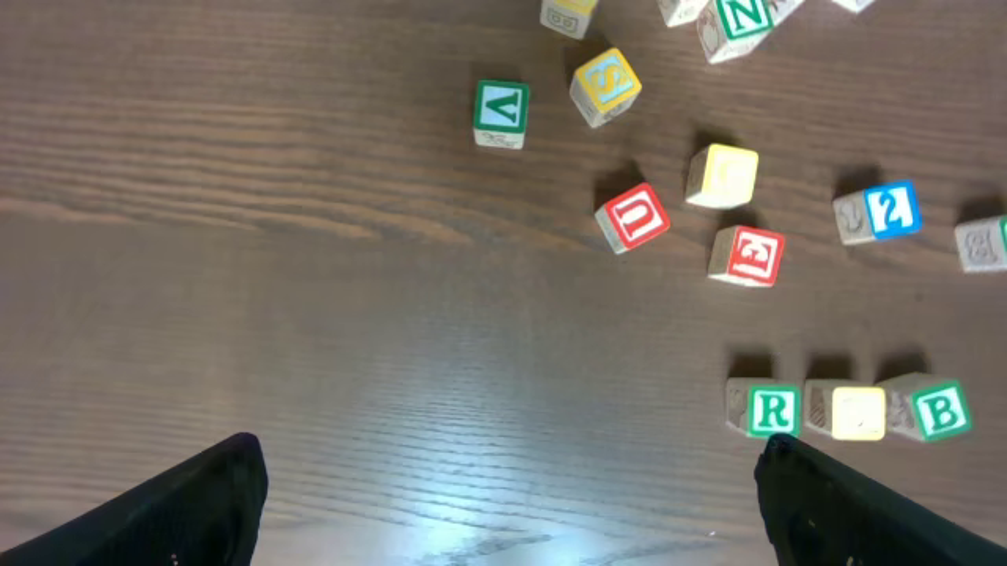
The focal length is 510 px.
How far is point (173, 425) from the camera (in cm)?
31.8
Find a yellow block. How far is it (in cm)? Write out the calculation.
Location: (858, 403)
Edge pixels: (833, 413), (885, 413)
Apparent size = 885 − 833 = 52 px
Physical size ≈ 3.1 cm
Distance = focal length × physical size ÷ apparent size = 510 × 3.1 ÷ 52 = 30.4 cm
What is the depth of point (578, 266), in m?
0.324
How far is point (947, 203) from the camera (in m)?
0.327
